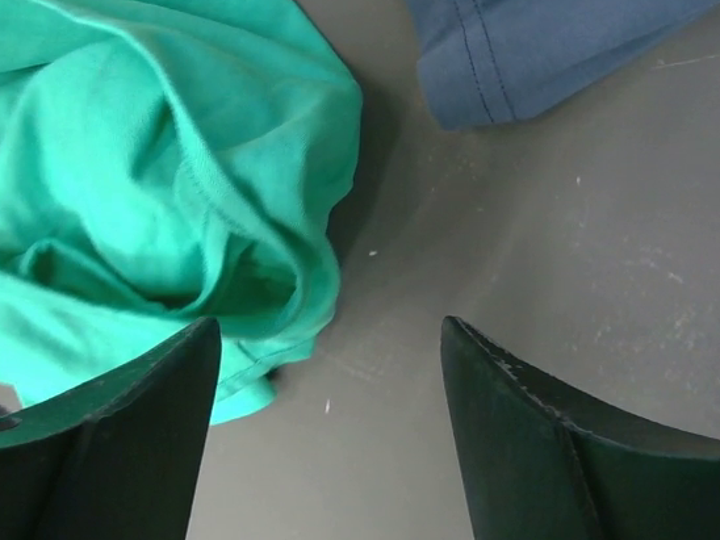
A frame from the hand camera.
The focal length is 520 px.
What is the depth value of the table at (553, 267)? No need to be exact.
0.19 meters
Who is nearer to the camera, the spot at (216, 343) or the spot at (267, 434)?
The spot at (216, 343)
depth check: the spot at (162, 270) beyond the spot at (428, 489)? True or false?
False
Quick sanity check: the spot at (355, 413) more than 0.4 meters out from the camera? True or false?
False
